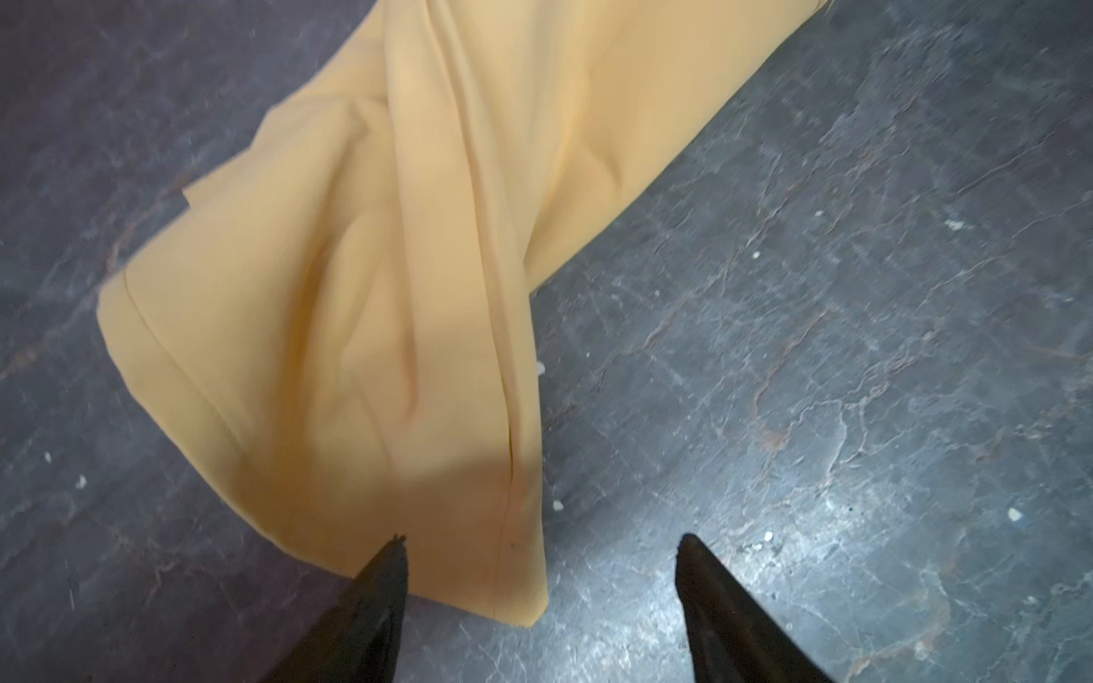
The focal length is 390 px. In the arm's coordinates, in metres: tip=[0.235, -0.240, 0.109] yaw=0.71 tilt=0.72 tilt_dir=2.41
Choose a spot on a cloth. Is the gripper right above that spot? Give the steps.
Cloth: pixel (316, 323)
Spot straight below the gripper: (560, 503)
Offset right in the image ≈ -0.108 m
Offset up in the image ≈ 0.077 m
Image right, in the arm's axes = (cos(yaw), sin(yaw)) = (cos(0.71), sin(0.71)) = (0.758, 0.652)
Image up, in the arm's axes = (-sin(yaw), cos(yaw)) = (-0.652, 0.758)
Move = offset right · image right + offset up · image up = -0.108 · (0.758, 0.652) + 0.077 · (-0.652, 0.758) = (-0.132, -0.012) m
Goal = tip + move = (0.235, -0.240) + (-0.132, -0.012) = (0.103, -0.252) m
Distance to move = √((-0.132)² + (-0.012)²) = 0.133 m
Lined up (within 0.02 m)? 0.133 ≥ 0.02, so no
